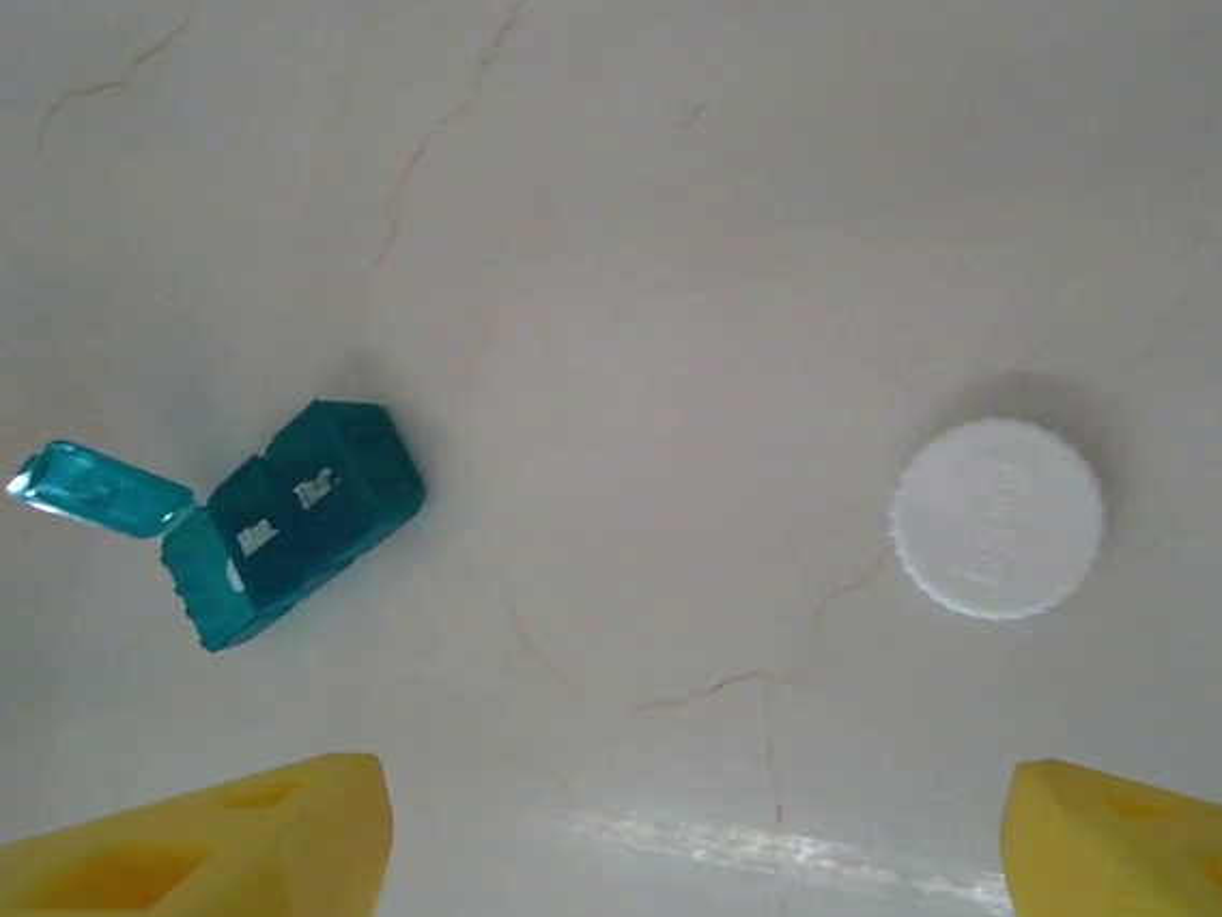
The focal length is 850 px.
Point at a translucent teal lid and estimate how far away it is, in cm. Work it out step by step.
Location: (74, 483)
Opposite edges: (92, 522), (113, 458)
Span in pixels = √((113 - 92)² + (522 - 458)²) = 67 px
Actual span ≈ 1.9 cm
Depth = focal length × actual span / span in pixels = 850 × 1.9 / 67 = 24.1 cm
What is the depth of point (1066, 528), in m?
0.173
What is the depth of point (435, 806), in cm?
24.9
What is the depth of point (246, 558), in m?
0.239
